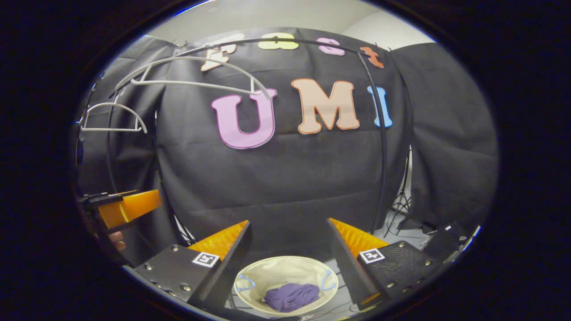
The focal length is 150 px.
Query: Is the gap between the camera and the point at [289, 220] smaller than 40 cm? (yes/no)
Result: No.
Query: Out of the point at [362, 170] and the point at [311, 81], which one is the farther away?
Result: point at [362, 170]
Query: Find the depth of the point at [233, 94]. (Unit: centimeters) Leave out the unit.
Result: 56.7
Query: The point at [359, 110] and the point at [233, 94]: distance, in centimeters? Leave out the unit.
Result: 65.5
Query: Determine the distance from the point at [311, 81] to the point at [289, 220]. (Unit: centimeters) Leave out the unit.
Result: 79.0
Query: Am I right that the point at [359, 110] is closer to the camera than the point at [407, 151], or not? (yes/no)
Result: Yes.
Query: Is the gap between the camera and the point at [290, 65] smaller than 40 cm? (yes/no)
Result: No.
Query: distance the point at [362, 170] and the point at [290, 65]
(Unit: centimeters) Leave out the unit.
Result: 74.4
